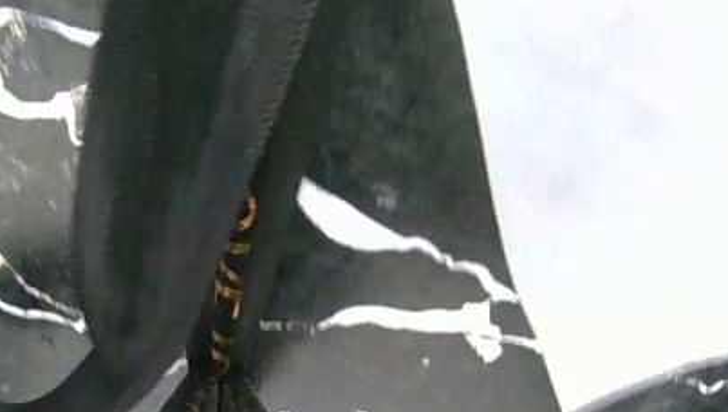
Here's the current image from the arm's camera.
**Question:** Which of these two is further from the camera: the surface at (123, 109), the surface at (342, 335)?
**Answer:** the surface at (342, 335)

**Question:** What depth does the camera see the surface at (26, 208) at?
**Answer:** 0.123 metres

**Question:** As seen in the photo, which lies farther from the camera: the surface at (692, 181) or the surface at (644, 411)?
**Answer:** the surface at (644, 411)

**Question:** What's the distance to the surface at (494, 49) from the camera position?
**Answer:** 0.114 metres

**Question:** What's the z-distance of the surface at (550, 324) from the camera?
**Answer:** 0.139 metres

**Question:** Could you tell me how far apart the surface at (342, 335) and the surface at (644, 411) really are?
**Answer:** 0.058 metres

